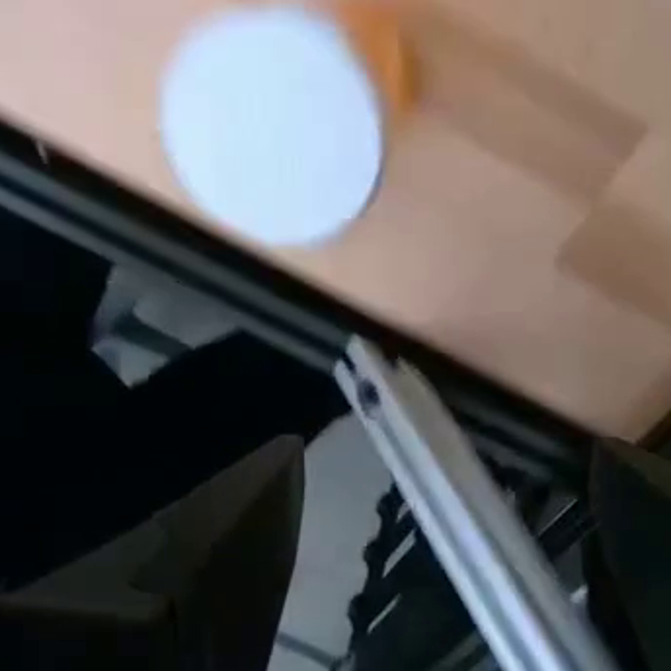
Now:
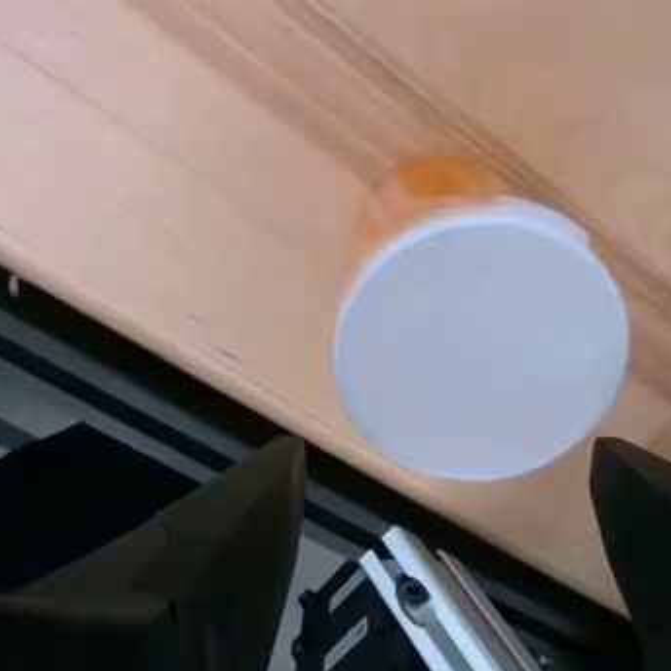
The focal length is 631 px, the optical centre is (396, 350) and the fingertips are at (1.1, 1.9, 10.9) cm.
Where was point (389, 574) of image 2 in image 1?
[353, 379]
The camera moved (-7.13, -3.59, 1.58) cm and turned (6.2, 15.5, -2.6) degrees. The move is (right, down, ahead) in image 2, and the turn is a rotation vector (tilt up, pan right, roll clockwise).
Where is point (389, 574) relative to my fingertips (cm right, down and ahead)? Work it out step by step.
In image 1: (353, 379)
Lens distortion: small
Corrected for the turn = (353, 379) rotated by (-6.2, -15.5, 2.6) degrees = (169, 446)
Disparity in x = 169 − 389 = -220 px
Pixels from centre = 169 − 396 = -227 px
Depth = (focal length × move right − pixels from centre × move ahead) ÷ disparity = (631 × (-7.13) − (-227) × 1.58) ÷ (-220) = (-4499.03 − (-358.66)) ÷ (-220) = -4140.37 ÷ (-220) = 18.8 cm
Right of the camera = (x − centre x) × depth ÷ focal length = (389 − 396) × 18.8 ÷ 631 = -0.2 cm
Down from the camera = (y − centre y) × depth ÷ focal length = (574 − 350) × 18.8 ÷ 631 = 6.7 cm
Offset = (right, down, depth) − fingertips = (-0.2, 6.7, 18.8) − (1.1, 1.9, 10.9) = (-1.3, 4.8, 7.9) cm
If I closed now, would that point be between the fingertips? no
